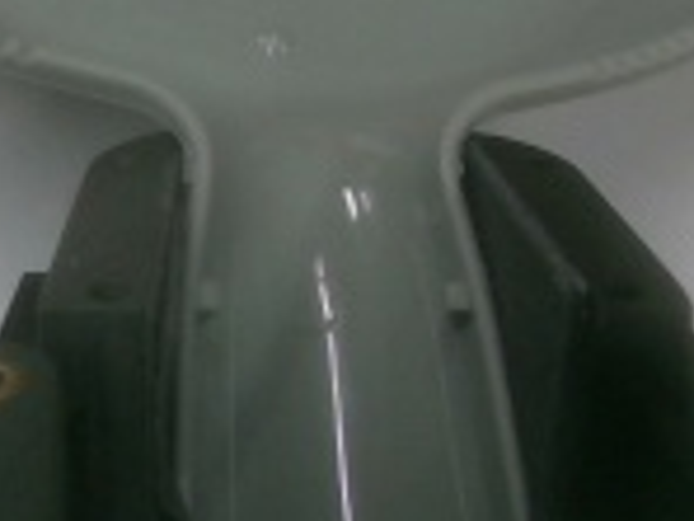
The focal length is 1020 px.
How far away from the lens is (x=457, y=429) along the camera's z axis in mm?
84

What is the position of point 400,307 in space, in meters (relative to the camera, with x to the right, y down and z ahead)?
(0.004, 0.004, 0.089)

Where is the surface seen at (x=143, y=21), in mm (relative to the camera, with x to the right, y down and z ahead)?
(-27, -32, 130)

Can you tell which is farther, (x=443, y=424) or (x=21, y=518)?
(x=443, y=424)

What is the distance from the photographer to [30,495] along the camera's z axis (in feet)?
0.194

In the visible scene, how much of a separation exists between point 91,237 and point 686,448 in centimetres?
4.6

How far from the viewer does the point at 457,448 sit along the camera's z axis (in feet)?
0.273

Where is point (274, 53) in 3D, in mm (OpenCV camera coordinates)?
(-10, -27, 132)

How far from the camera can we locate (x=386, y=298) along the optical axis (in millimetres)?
90

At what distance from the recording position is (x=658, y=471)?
0.077 meters

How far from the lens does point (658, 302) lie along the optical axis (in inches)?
3.00

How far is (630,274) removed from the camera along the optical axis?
0.078m

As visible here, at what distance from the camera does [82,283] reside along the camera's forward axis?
0.247 ft

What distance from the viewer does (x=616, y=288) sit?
7.6cm

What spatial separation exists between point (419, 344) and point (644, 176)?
86 mm

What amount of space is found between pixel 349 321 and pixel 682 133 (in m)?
0.097

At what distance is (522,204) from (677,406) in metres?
0.021

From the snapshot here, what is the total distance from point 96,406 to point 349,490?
0.021m

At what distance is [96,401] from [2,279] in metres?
0.073
